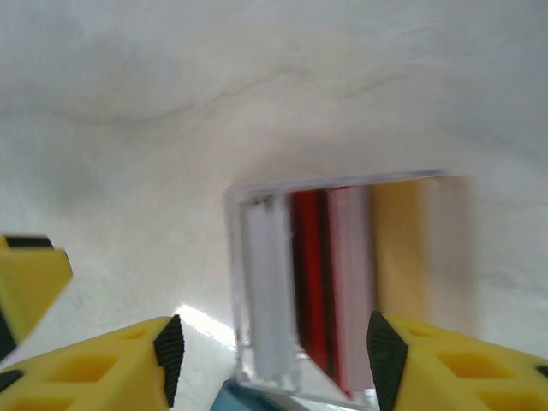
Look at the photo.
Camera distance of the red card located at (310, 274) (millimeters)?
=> 151
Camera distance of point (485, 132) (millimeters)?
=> 179
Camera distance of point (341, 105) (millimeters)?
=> 200
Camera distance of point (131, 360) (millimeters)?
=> 66
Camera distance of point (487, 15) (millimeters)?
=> 177
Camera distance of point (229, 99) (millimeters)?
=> 219
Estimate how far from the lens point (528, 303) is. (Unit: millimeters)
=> 177
